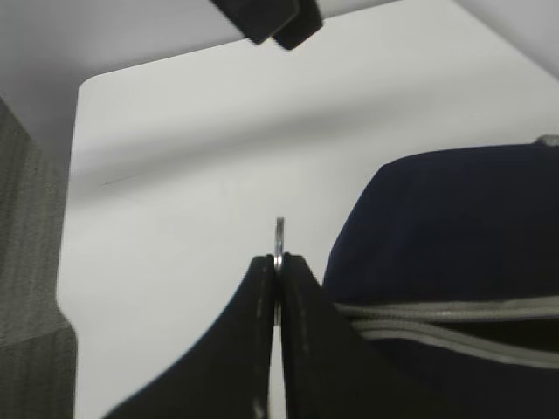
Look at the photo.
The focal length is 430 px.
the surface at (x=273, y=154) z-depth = 51.2 cm
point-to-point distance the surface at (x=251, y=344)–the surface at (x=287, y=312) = 1.7 cm
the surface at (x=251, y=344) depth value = 7.5 cm
